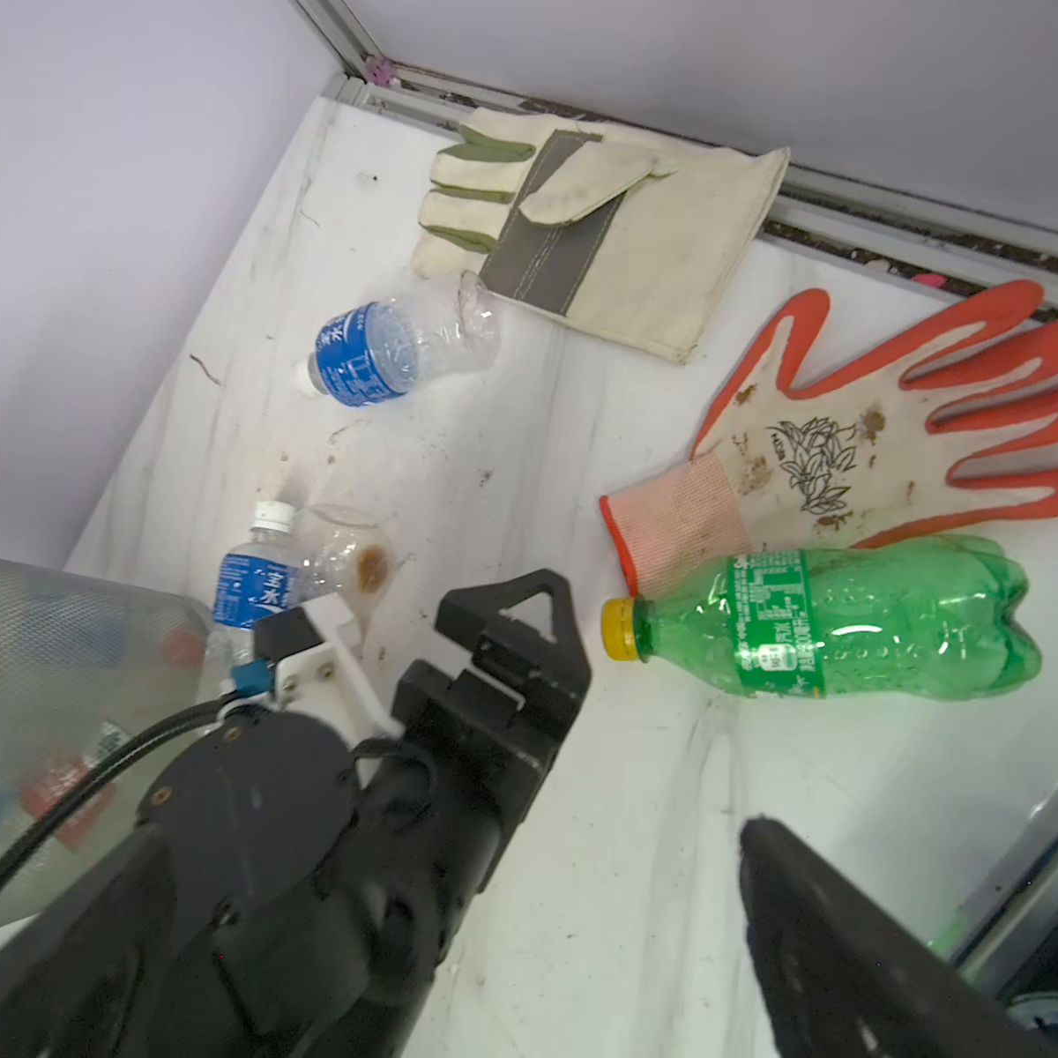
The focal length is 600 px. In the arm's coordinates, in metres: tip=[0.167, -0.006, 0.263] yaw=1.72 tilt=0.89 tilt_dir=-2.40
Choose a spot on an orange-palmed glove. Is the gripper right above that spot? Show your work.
Orange-palmed glove: pixel (897, 439)
Spot straight below the gripper: (729, 722)
Gap right in the picture ≈ 0.085 m
Gap up in the picture ≈ 0.119 m
Picture right, in the arm's axes = (cos(yaw), sin(yaw)) = (cos(1.72), sin(1.72)) = (-0.149, 0.989)
Picture up, in the arm's axes = (-sin(yaw), cos(yaw)) = (-0.989, -0.149)
Move = gap right × picture right + gap up × picture up = 0.085 × (-0.149, 0.989) + 0.119 × (-0.989, -0.149) = (-0.130, 0.066) m
Goal = tip + move = (0.167, -0.006) + (-0.130, 0.066) = (0.037, 0.060) m
Length of the move = √((-0.130)² + 0.066²) = 0.146 m
Lined up (within 0.02 m)? 0.146 ≥ 0.02, so no
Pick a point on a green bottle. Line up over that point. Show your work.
Green bottle: pixel (876, 622)
Spot straight below the gripper: (729, 722)
Gap right in the picture ≈ 0.066 m
Gap up in the picture ≈ 0.041 m
Picture right, in the arm's axes = (cos(yaw), sin(yaw)) = (cos(1.72), sin(1.72)) = (-0.149, 0.989)
Picture up, in the arm's axes = (-sin(yaw), cos(yaw)) = (-0.989, -0.149)
Move = gap right × picture right + gap up × picture up = 0.066 × (-0.149, 0.989) + 0.041 × (-0.989, -0.149) = (-0.050, 0.059) m
Goal = tip + move = (0.167, -0.006) + (-0.050, 0.059) = (0.117, 0.053) m
Length of the move = √((-0.050)² + 0.059²) = 0.077 m
Lined up to begin with (within 0.02 m)? 0.077 ≥ 0.02, so no
